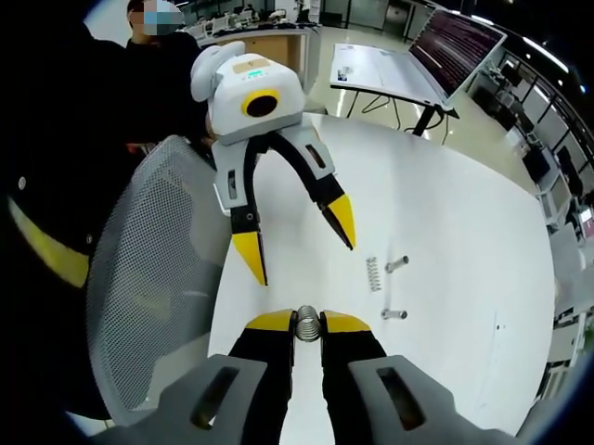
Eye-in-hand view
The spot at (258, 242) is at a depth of 15.7 cm.
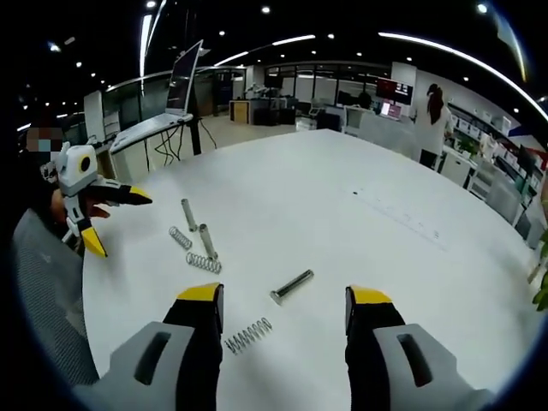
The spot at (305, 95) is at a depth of 520.8 cm.
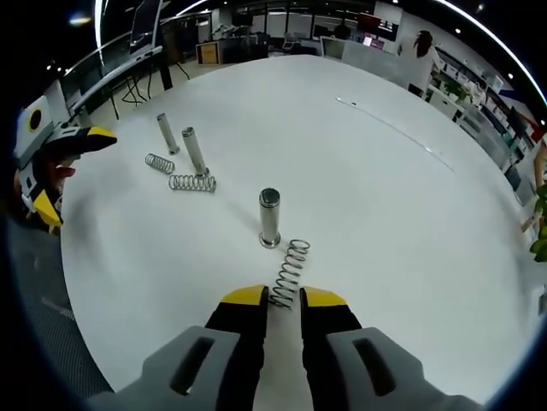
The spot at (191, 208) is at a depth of 16.0 cm.
